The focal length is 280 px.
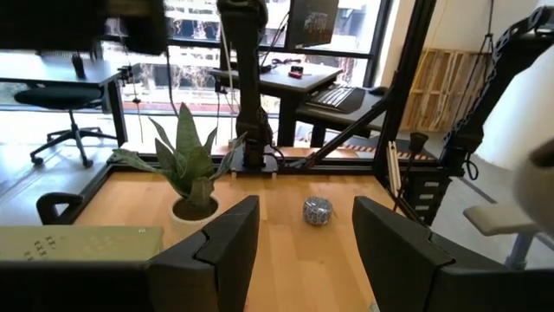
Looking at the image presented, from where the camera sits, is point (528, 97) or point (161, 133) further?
point (528, 97)

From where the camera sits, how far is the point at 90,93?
7.467ft

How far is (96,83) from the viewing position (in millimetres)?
1721

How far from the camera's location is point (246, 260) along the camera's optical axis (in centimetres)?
8.4

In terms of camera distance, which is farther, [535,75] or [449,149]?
[535,75]

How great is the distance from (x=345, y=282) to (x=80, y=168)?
251.5cm

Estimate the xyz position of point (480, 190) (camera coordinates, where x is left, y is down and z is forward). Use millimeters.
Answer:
(-1882, 292, 2594)

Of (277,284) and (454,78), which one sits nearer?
(277,284)

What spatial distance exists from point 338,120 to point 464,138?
16.60 inches

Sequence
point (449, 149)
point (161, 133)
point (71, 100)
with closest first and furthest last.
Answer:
point (161, 133)
point (449, 149)
point (71, 100)

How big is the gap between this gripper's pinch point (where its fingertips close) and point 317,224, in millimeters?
519

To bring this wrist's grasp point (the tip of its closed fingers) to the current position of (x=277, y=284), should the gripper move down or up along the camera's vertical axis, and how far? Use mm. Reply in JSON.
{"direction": "down", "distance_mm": 190}

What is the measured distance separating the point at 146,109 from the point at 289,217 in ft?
10.353

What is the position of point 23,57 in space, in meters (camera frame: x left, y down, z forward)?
(1.952, -0.772, 2.119)

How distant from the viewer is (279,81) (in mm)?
1133

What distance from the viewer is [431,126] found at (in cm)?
392.8

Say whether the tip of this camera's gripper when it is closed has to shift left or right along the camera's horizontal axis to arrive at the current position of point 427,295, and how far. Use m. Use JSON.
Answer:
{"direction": "right", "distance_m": 0.022}

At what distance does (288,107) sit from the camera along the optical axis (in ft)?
3.700

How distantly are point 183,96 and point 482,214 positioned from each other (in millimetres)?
3193

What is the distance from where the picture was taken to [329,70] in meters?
1.463

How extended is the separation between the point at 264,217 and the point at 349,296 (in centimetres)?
23.9

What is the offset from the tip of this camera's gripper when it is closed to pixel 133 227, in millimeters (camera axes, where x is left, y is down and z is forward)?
(199, 70, 252)

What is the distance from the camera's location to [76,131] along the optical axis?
251.3cm

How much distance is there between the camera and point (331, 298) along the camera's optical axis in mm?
450

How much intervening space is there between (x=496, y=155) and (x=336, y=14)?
109.15 inches

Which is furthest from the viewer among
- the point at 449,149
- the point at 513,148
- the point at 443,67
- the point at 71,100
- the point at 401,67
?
the point at 443,67

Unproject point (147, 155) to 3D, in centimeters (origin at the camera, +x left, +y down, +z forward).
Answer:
(36.7, -0.9, 77.7)
